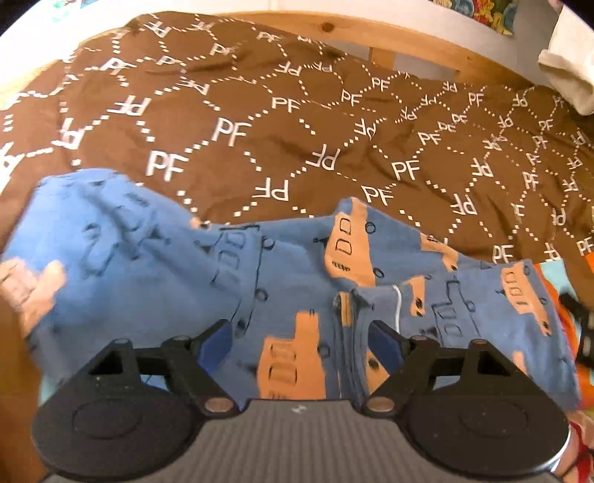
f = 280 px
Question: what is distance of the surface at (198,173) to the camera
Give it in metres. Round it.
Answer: It's about 0.21m away.

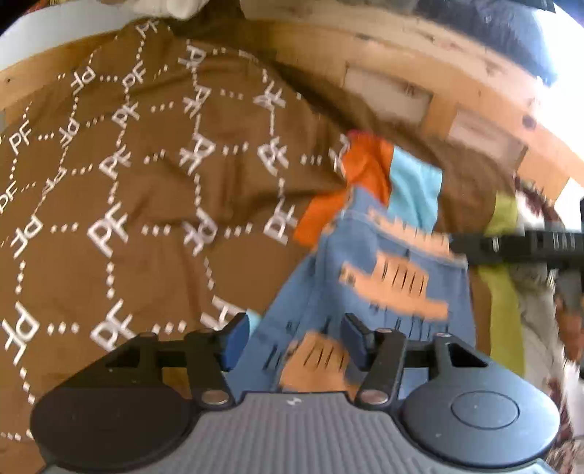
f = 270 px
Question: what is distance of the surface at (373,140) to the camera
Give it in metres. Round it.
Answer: It's about 0.24m away.

